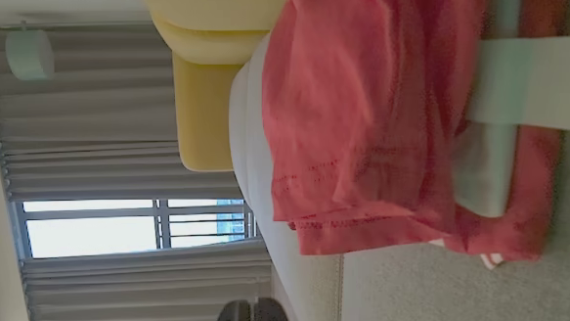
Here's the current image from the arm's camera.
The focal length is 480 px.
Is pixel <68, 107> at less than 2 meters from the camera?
nope
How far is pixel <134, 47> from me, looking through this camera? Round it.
3.6 meters
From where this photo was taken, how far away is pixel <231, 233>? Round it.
4.0 meters
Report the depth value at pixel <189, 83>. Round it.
2.8 meters
